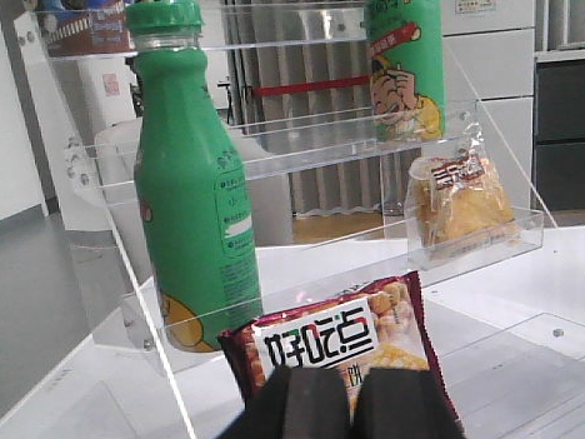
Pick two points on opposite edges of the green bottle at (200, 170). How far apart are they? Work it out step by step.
Actual size ≈ 6.4 cm
Edge pixels: (136, 183), (241, 163)
Size in the image = sqrt((241 - 136)^2 + (183 - 163)^2) = 107 px
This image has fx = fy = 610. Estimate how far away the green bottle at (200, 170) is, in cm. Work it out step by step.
Depth = focal length * actual size / size in the image = 610 * 6.4 / 107 = 36.5 cm
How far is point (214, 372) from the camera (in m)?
0.587
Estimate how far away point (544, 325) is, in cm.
61.9
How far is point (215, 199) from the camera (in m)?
0.365
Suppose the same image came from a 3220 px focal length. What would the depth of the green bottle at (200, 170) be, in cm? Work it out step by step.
Depth = focal length * actual size / size in the image = 3220 * 6.4 / 107 = 192.6 cm
